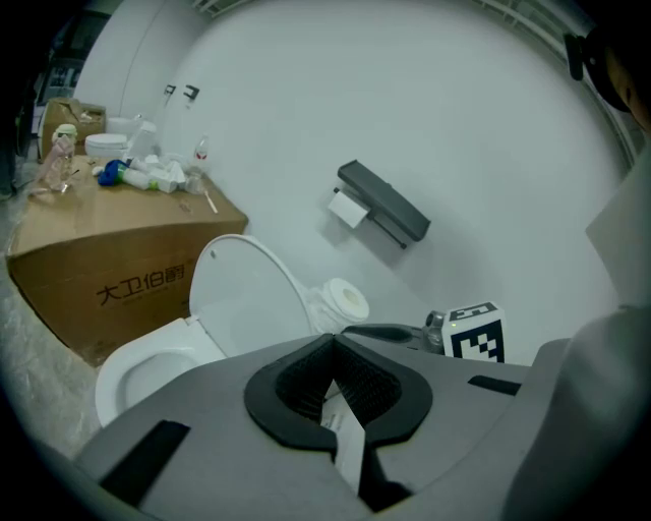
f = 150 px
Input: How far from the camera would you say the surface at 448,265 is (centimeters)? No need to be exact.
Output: 40 cm
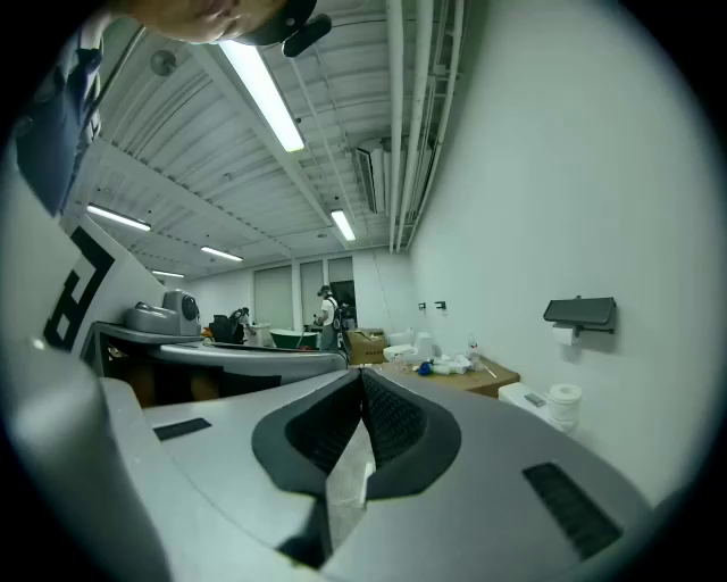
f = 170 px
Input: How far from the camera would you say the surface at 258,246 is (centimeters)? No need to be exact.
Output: 387 cm
